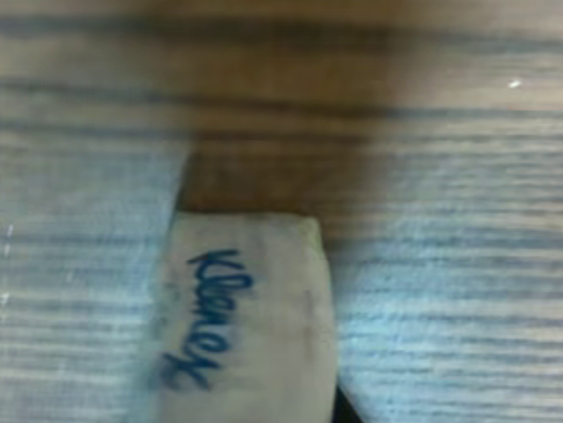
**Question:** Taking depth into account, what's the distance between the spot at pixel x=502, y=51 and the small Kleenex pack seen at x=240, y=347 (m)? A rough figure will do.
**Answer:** 0.05 metres

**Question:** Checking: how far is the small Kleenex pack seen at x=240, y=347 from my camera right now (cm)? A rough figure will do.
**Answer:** 7 centimetres

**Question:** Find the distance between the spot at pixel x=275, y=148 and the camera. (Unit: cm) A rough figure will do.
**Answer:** 9 centimetres

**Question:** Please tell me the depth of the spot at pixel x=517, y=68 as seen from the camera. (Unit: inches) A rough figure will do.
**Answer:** 3 inches

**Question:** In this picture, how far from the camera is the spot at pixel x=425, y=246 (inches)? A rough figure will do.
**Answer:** 4 inches

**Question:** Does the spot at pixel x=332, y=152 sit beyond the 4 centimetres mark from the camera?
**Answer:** Yes

